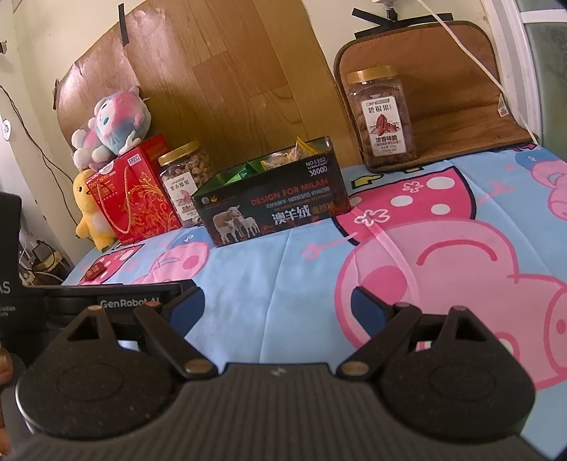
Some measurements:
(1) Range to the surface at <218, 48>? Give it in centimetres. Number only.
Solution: 44.5
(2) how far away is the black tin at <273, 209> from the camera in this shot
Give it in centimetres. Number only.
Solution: 34.0
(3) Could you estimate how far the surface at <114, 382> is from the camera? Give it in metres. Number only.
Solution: 0.044
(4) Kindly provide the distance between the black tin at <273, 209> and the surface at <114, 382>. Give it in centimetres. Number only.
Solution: 30.4
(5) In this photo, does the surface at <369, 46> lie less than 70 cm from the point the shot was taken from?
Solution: yes
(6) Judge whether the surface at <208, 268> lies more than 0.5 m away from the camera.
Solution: no
